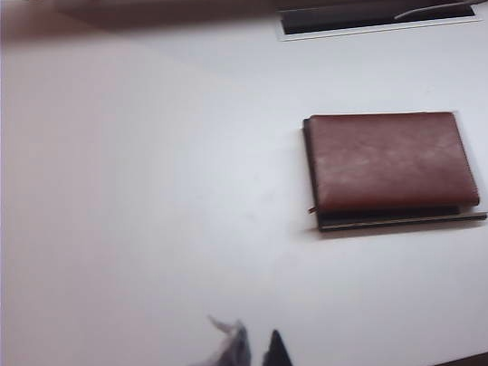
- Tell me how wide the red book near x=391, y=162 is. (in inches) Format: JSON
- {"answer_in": 8.8}
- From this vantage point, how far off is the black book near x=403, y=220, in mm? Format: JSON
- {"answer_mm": 561}
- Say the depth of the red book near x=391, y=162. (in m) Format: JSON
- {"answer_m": 0.570}
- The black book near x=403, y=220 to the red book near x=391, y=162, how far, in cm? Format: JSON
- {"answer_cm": 8.1}
